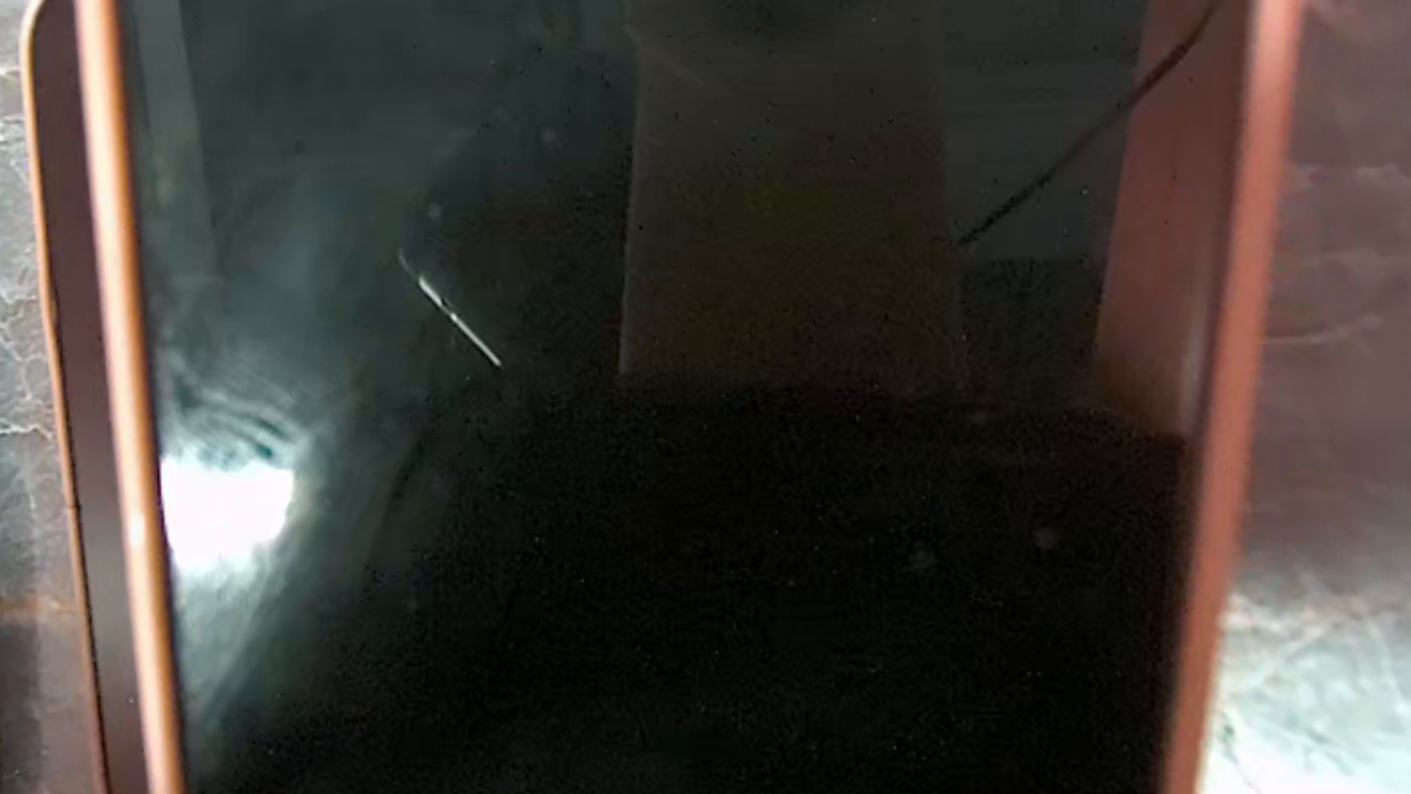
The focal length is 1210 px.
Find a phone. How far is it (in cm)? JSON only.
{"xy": [690, 81], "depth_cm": 7.9}
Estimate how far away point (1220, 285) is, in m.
0.076
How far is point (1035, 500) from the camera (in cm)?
8.1
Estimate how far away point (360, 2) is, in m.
0.080
